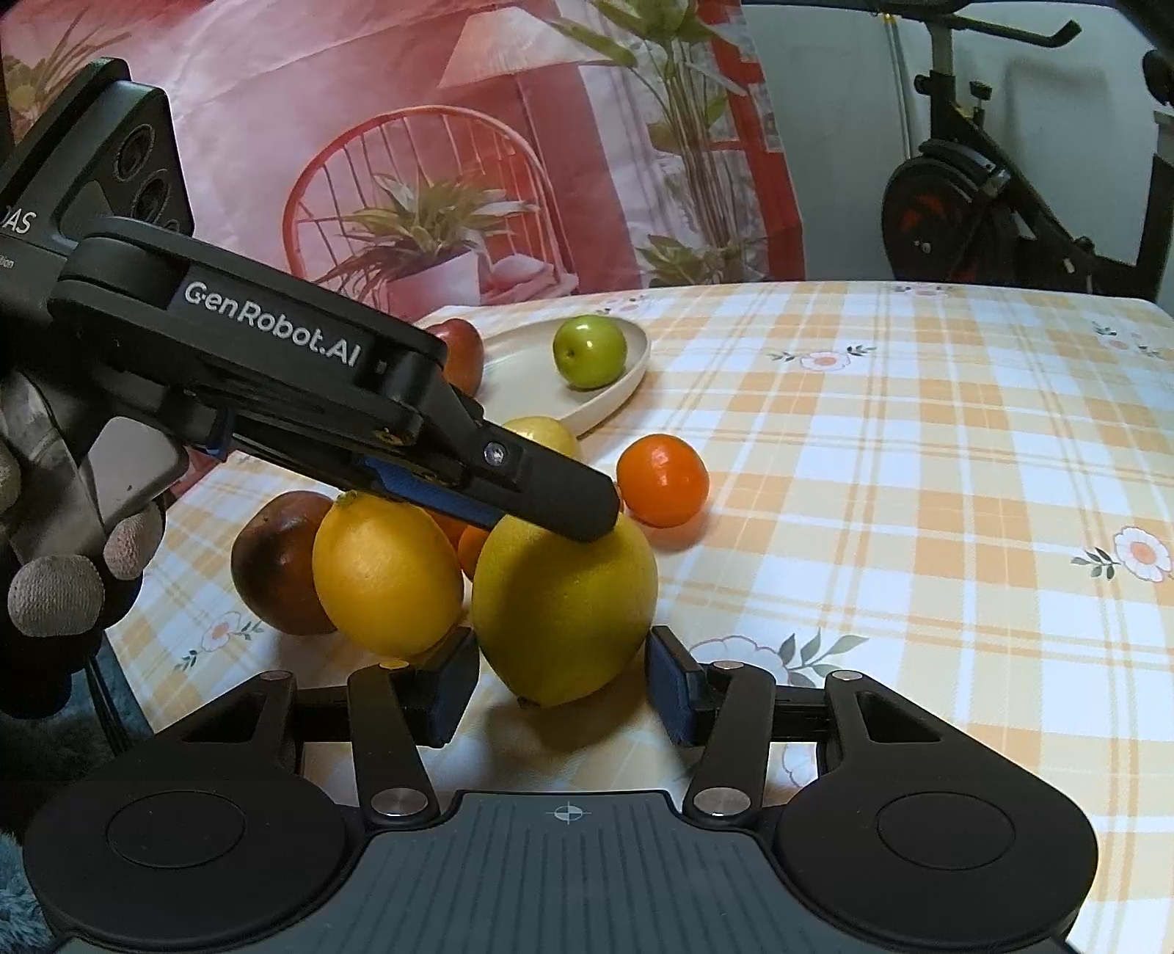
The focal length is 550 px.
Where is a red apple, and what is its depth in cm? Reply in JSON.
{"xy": [467, 349], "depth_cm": 35.6}
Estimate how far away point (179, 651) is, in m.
0.256
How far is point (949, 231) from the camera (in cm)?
90.2
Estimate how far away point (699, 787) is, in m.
0.061
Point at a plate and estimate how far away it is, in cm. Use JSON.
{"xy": [523, 382], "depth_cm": 37.7}
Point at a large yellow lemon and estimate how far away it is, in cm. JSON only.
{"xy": [564, 610], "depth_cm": 13.7}
